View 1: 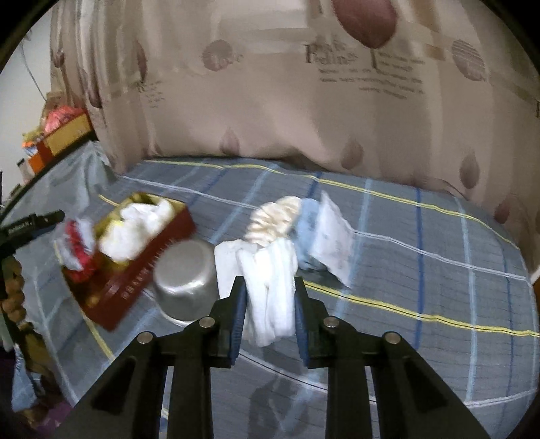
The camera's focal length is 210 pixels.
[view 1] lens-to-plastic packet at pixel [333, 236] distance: 219 millimetres
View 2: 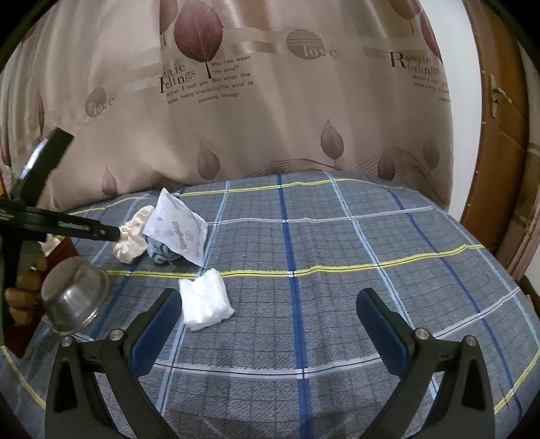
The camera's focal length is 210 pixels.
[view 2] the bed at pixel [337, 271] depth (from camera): 217 millimetres
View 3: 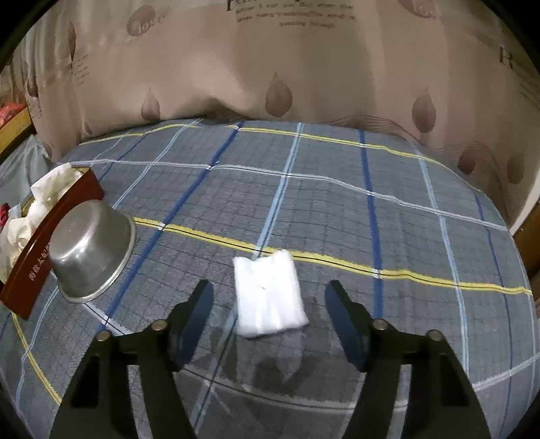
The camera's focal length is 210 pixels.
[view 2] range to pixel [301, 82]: 334 millimetres
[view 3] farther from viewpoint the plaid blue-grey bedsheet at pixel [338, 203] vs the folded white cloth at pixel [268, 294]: The plaid blue-grey bedsheet
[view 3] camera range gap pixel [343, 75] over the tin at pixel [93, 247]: 102 millimetres
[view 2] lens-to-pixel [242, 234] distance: 286 millimetres
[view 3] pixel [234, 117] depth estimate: 339 millimetres
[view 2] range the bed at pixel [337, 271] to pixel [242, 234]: 137 millimetres
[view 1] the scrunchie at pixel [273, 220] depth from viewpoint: 279 millimetres
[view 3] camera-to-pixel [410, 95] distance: 241 millimetres
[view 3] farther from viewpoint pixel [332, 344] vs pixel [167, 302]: Pixel [167, 302]
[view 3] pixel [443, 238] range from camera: 179 millimetres
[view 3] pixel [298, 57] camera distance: 234 millimetres
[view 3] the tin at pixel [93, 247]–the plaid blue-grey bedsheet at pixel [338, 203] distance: 248 millimetres
